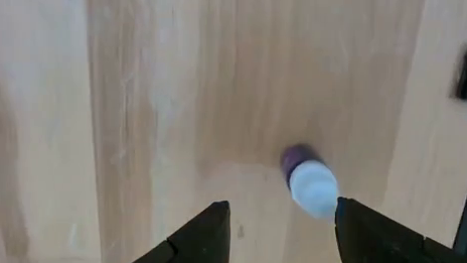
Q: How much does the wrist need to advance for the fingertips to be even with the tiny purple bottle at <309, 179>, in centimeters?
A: Approx. 1.6 cm.
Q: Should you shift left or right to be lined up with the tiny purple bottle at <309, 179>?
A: Right.
